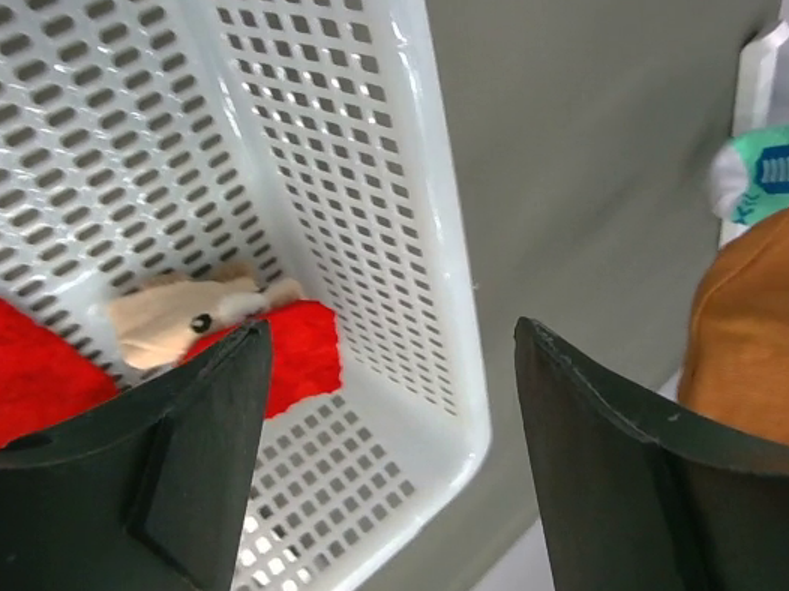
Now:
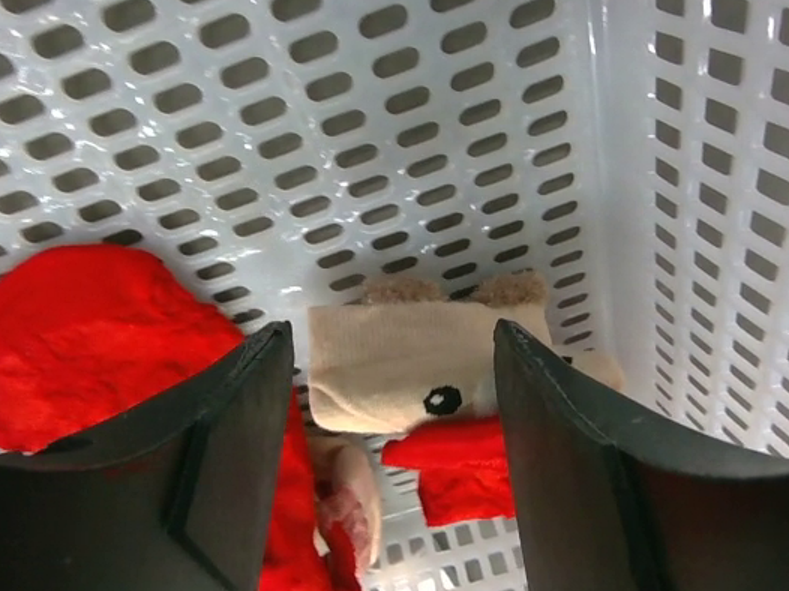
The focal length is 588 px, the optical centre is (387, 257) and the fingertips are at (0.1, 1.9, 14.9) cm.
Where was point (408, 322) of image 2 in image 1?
[171, 294]
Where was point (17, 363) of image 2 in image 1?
out of view
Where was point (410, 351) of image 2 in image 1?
[176, 307]
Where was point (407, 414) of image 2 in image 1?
[183, 337]
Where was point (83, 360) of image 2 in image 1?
out of view
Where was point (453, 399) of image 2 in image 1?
[207, 320]
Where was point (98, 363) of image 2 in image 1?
out of view
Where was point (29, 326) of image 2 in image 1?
out of view
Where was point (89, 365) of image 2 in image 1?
out of view
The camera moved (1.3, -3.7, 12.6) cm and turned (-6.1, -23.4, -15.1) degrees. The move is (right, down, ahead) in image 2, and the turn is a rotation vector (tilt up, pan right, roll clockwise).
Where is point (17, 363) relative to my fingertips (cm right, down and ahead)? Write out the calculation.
In image 1: out of view, so can't triangulate
Estimated depth ≈ 15.1 cm
Right of the camera = (x - centre x) × depth / focal length = (17 - 387) × 15.1 / 588 = -9.5 cm
Down from the camera = (y - centre y) × depth / focal length = (363 - 257) × 15.1 / 588 = 2.7 cm
Offset = (right, down, depth) - fingertips = (-9.5, 2.7, 15.1) - (0.1, 1.9, 14.9) = (-9.6, 0.8, 0.2) cm
If I closed now, would that point be between the fingertips? no
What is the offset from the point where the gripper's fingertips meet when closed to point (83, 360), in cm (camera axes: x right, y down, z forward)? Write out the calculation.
In image 1: out of view, so can't triangulate
Estimated depth ≈ 15.4 cm
Right of the camera = (x - centre x) × depth / focal length = (83 - 387) × 15.4 / 588 = -8.0 cm
Down from the camera = (y - centre y) × depth / focal length = (360 - 257) × 15.4 / 588 = 2.7 cm
Offset = (right, down, depth) - fingertips = (-8.0, 2.7, 15.4) - (0.1, 1.9, 14.9) = (-8.1, 0.8, 0.5) cm
If I closed now, would that point be between the fingertips? no
